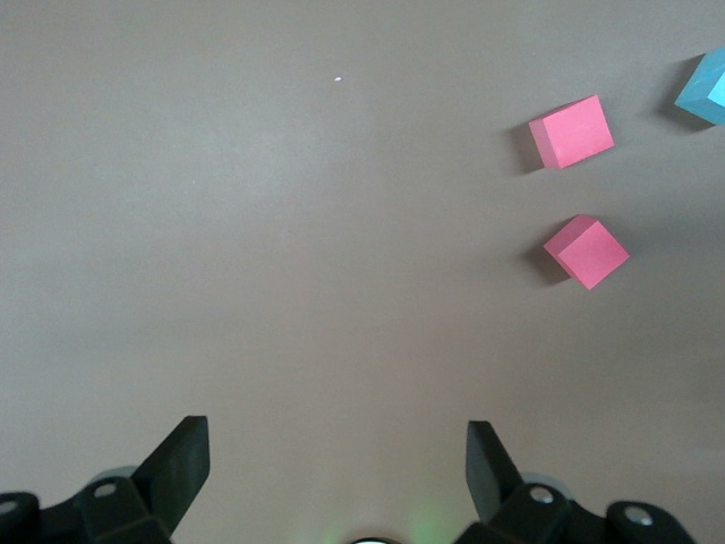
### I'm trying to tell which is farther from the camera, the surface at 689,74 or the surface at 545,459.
the surface at 545,459

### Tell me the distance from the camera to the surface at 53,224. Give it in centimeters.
approx. 62.0 centimeters

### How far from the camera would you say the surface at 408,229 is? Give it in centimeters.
approx. 58.0 centimeters

